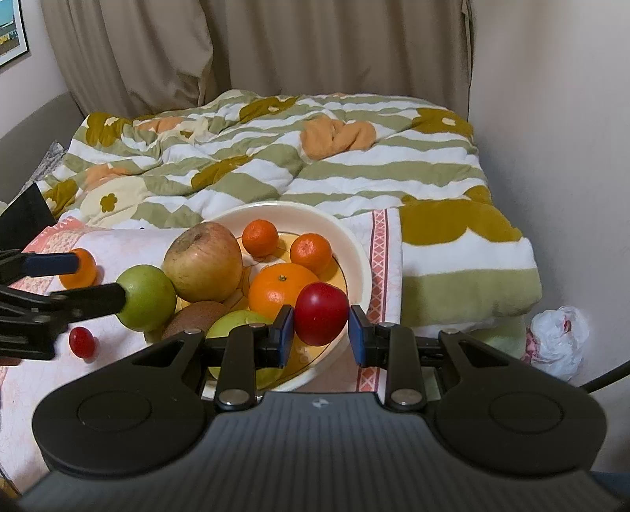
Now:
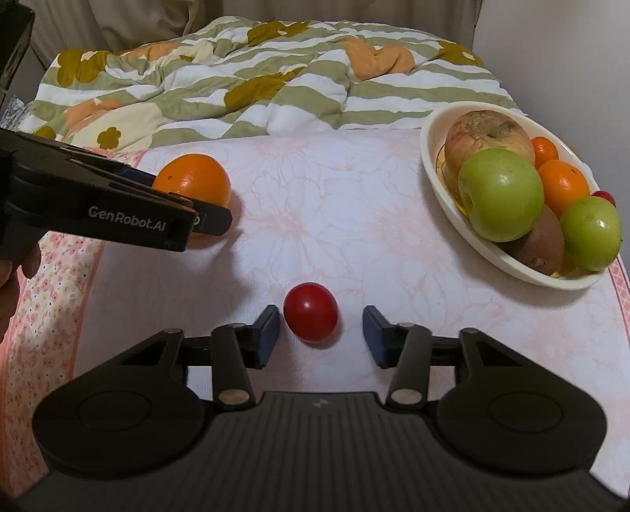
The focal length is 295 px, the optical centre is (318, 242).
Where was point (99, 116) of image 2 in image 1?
[109, 179]
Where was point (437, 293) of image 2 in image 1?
hidden
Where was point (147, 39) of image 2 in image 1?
[167, 107]
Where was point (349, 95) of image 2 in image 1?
[295, 177]
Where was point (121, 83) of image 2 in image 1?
[130, 152]
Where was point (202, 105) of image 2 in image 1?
[176, 184]
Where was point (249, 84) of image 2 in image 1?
[215, 167]
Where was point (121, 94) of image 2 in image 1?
[128, 162]
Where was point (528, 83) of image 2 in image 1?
[512, 144]
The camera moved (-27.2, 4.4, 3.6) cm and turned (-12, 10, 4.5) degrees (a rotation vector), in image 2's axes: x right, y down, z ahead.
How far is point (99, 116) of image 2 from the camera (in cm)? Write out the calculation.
In image 1: (109, 179)
Lens distortion: too large to triangulate
Estimated depth ~ 57.2 cm
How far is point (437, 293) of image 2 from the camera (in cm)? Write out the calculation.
In image 1: hidden, so can't triangulate
Estimated depth ~ 17.6 cm
